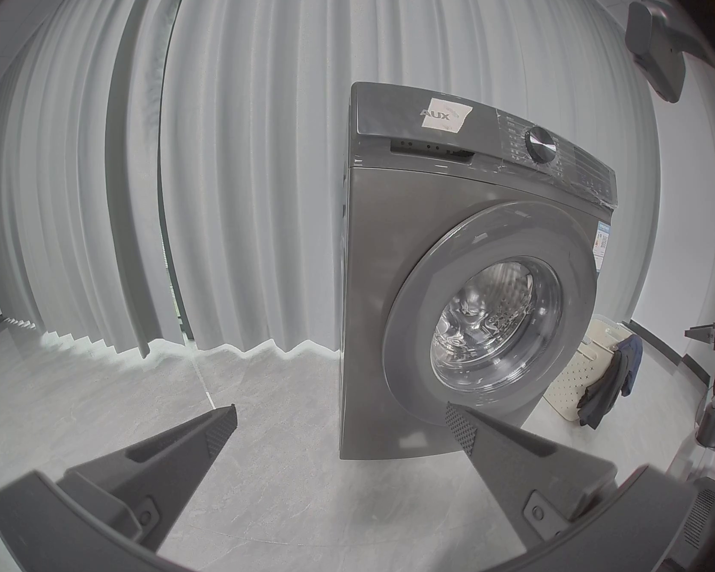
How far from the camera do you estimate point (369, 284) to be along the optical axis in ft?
1.10

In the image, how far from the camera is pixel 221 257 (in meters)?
0.78

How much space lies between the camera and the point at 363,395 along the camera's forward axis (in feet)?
1.37

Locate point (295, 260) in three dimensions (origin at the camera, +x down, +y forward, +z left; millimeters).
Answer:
(-101, 863, 244)

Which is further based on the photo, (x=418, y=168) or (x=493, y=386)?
(x=493, y=386)

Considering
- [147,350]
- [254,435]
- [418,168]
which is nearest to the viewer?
[418,168]

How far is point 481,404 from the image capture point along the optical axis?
0.42 meters

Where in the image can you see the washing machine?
(472, 275)

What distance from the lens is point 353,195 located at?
0.946 feet

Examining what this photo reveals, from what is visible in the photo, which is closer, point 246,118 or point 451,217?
point 451,217

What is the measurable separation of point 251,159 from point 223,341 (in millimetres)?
819

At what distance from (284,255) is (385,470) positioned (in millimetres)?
798

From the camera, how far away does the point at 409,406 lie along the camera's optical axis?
39.8cm

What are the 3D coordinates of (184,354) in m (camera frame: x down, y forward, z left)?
(0.328, 0.860, 0.833)

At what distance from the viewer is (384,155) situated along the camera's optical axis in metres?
0.27

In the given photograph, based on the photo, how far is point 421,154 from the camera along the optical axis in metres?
0.27

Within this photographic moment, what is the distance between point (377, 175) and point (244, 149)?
0.70 metres
